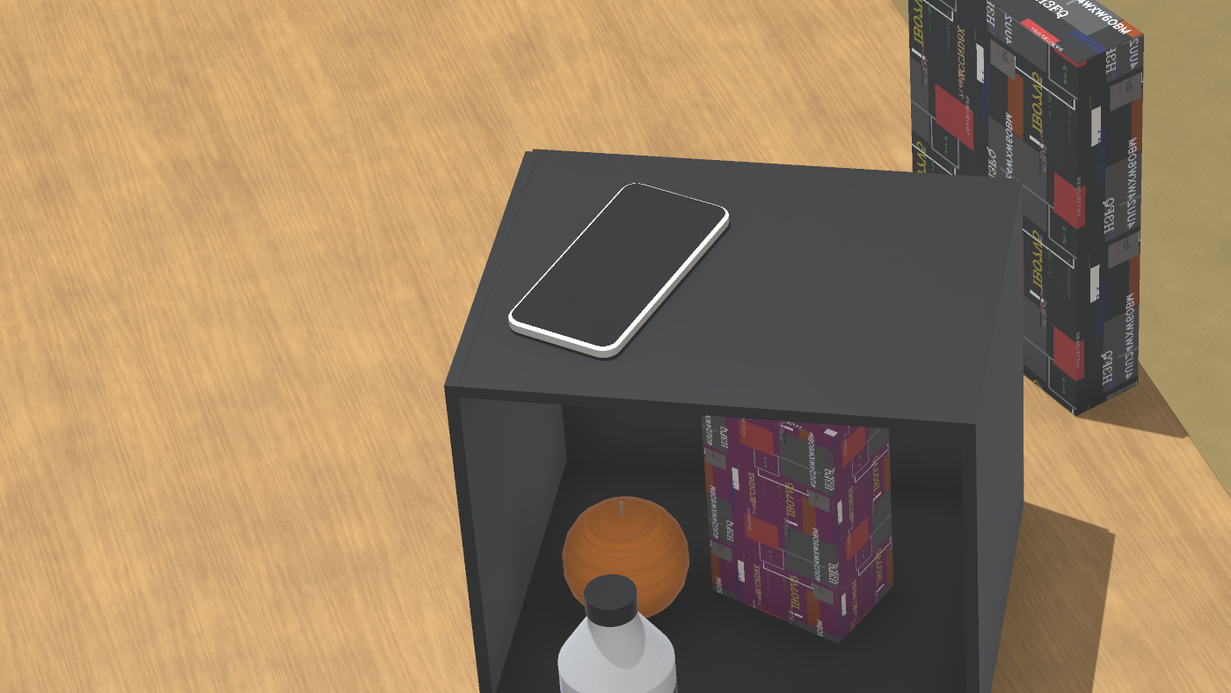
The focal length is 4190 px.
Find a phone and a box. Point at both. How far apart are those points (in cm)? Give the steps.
Phone: pixel (619, 270), depth ≈ 243.5 cm
Box: pixel (799, 519), depth ≈ 250.1 cm
Difference across the image ≈ 18.3 cm
Depth difference = 250.1 - 243.5 = 6.6 cm
Total distance = sqrt(difference across the image^2 + depth difference^2) = sqrt(18.3^2 + 6.6^2) = 19.5 cm
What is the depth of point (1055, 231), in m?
2.639
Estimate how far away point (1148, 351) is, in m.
4.256
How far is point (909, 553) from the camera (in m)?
2.606
